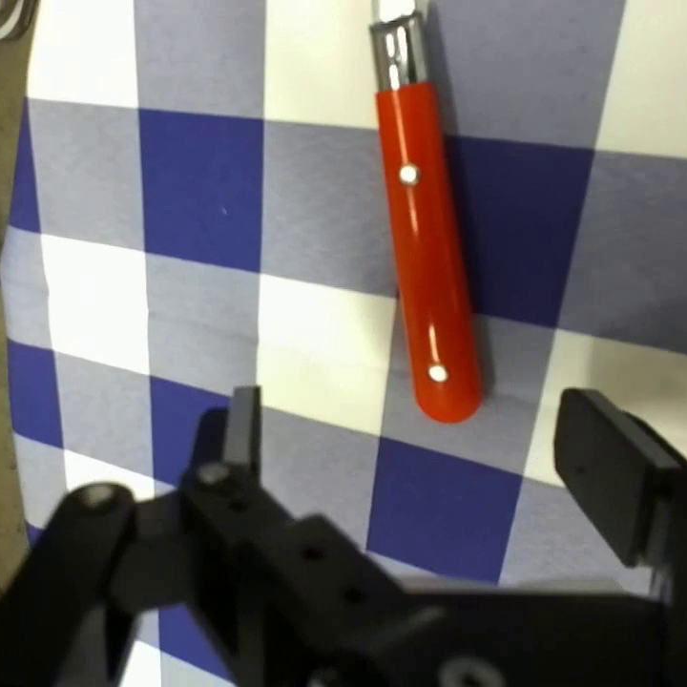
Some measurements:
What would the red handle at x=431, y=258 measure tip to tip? 8.4 cm
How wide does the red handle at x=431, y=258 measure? 1.5 cm
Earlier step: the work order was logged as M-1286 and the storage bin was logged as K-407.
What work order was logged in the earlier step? The work order was logged as M-1286.
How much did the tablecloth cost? Can't tell from the photo.
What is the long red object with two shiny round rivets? It is the handle of a utensil, with a silver metal collar at one end.
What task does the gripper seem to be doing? Probably picking up a utensil.
